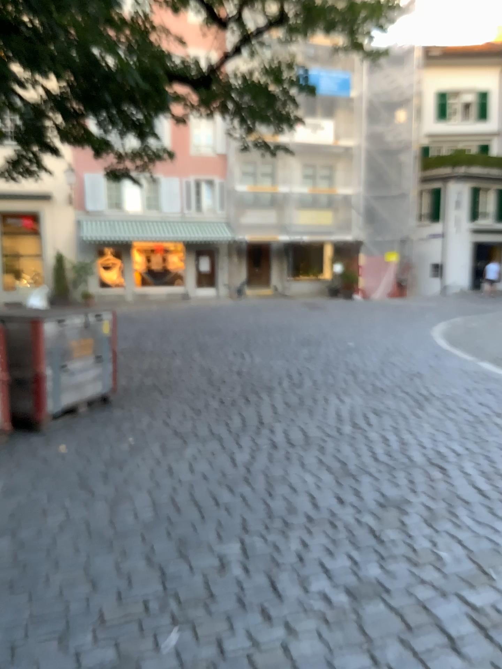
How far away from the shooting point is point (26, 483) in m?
3.68

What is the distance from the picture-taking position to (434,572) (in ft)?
8.42

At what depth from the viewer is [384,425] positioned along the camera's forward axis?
196 inches

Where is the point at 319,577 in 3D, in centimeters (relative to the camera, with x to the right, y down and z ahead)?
(31, 113, 253)

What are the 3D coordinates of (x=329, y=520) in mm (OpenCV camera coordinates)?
(444, 1077, 3131)

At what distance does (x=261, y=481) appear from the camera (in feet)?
12.3

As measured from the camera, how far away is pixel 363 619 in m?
2.22

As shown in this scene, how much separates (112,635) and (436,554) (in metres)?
1.55

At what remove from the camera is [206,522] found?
10.2 feet

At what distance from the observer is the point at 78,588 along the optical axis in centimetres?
247

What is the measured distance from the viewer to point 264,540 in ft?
9.50

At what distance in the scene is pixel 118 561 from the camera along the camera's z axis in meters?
2.70

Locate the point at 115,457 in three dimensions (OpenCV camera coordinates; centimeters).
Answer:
(-101, 98, 420)

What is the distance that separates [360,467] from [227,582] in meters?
1.72

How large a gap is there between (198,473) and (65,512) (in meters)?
0.96
